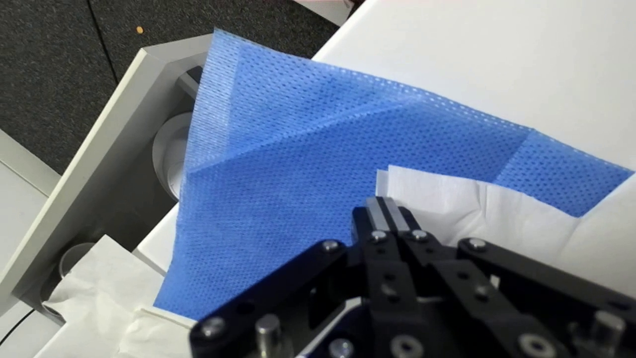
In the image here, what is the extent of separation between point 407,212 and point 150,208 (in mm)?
479

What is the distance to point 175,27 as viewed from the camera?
1083 mm

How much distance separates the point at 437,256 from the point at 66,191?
40.1cm

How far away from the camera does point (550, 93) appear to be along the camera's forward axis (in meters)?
0.188

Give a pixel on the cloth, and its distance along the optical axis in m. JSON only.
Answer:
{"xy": [278, 199], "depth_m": 0.255}

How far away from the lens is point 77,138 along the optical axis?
1.335m

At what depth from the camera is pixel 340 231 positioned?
0.263 m

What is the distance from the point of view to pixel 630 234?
212mm

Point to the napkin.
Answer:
(472, 211)

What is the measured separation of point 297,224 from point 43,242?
360mm

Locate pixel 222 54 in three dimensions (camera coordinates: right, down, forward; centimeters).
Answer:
(-5.9, -8.0, 22.0)

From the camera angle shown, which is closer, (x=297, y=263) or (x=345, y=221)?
(x=297, y=263)

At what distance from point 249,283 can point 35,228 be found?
0.298m

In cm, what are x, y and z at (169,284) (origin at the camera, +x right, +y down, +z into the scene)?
(-11.8, 8.7, 27.9)

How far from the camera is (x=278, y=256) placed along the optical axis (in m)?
0.274

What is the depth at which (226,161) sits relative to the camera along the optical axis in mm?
234

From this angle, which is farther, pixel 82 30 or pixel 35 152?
pixel 35 152

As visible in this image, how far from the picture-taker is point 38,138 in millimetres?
1366

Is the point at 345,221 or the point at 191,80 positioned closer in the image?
the point at 345,221
